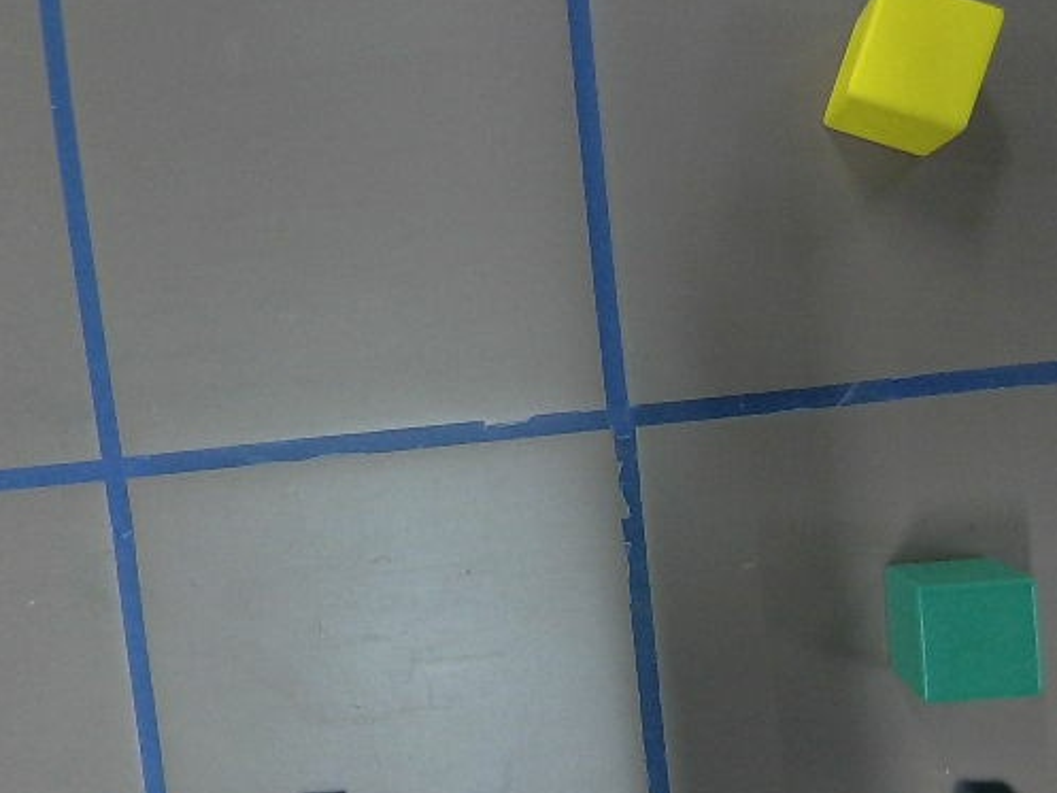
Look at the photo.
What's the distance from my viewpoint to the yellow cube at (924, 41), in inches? 15.3 in
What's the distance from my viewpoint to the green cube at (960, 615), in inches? 16.0 in
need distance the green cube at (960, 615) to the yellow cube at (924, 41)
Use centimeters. 23.1 cm
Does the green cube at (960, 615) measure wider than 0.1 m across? no
